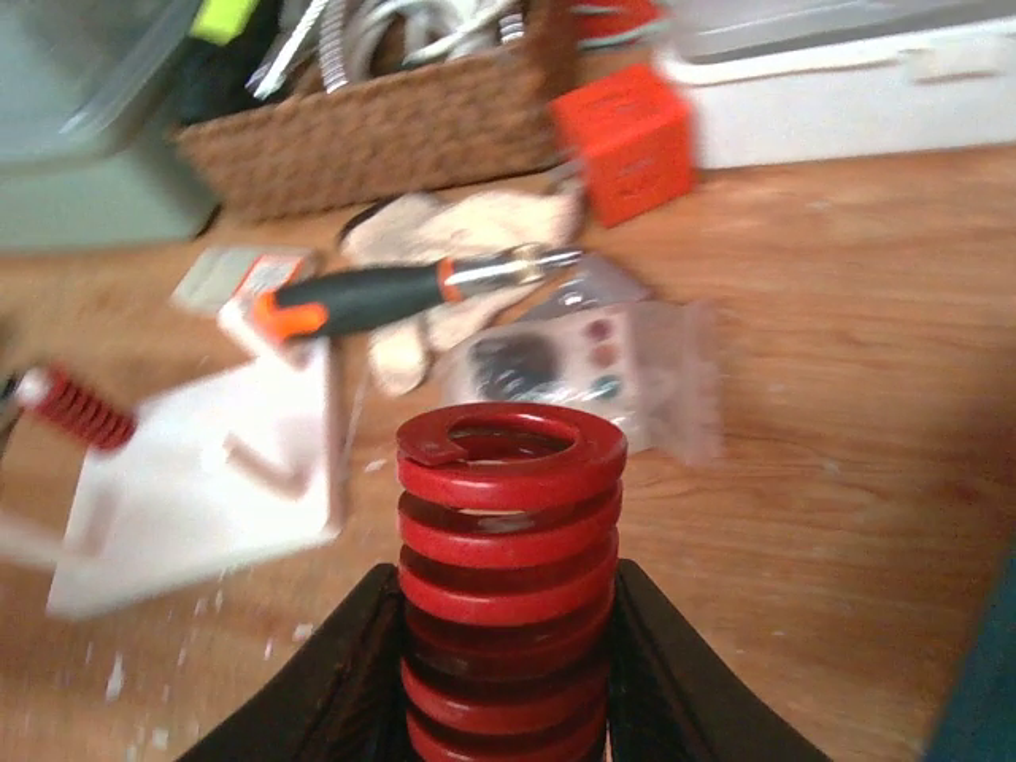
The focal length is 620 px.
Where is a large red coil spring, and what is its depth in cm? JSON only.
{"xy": [510, 507], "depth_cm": 7.3}
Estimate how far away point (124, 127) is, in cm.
39.8
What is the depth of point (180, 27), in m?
0.433
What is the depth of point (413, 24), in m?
0.398
